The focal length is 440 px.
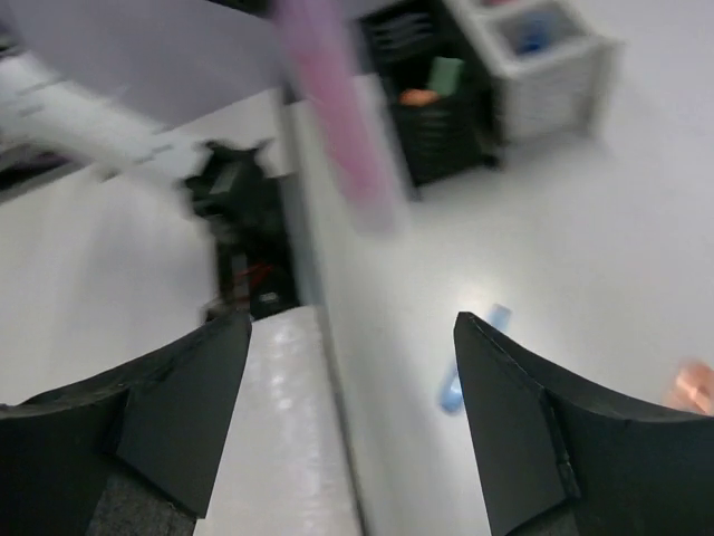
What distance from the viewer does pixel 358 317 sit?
1.561 feet

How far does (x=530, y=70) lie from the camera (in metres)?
0.399

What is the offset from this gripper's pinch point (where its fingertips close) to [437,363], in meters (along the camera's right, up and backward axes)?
(0.075, -0.077, -0.278)

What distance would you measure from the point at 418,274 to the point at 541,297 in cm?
12.7

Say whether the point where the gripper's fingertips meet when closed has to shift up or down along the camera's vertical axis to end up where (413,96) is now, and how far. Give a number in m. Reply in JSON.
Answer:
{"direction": "up", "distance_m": 0.183}

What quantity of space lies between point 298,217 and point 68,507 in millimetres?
511

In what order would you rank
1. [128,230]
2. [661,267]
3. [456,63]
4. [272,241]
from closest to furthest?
1. [661,267]
2. [456,63]
3. [272,241]
4. [128,230]

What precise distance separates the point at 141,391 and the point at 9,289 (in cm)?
76.4

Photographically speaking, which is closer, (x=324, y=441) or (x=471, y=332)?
(x=471, y=332)

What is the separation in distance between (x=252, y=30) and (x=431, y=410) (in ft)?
1.848

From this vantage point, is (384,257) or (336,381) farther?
(384,257)

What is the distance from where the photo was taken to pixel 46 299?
626mm

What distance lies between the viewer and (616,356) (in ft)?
1.264

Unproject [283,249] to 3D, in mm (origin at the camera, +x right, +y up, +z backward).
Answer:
(-100, 19, -530)

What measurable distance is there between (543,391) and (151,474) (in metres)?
0.077

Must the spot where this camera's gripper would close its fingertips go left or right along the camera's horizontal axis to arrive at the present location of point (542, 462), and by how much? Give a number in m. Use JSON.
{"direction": "right", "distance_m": 0.036}

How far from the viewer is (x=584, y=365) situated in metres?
0.389

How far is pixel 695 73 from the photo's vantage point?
501mm

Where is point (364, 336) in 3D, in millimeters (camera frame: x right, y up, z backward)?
(-3, -75, -463)

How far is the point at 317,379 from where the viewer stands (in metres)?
0.451

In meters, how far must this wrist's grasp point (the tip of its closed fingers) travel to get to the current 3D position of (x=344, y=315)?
0.336

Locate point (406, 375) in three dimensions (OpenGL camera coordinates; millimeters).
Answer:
(39, -109, -430)

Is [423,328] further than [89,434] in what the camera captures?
Yes

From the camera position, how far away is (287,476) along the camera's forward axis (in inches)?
16.28

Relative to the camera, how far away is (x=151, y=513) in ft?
0.282

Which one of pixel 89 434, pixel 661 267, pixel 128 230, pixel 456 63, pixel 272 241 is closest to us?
pixel 89 434

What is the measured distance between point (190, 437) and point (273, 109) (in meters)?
0.645
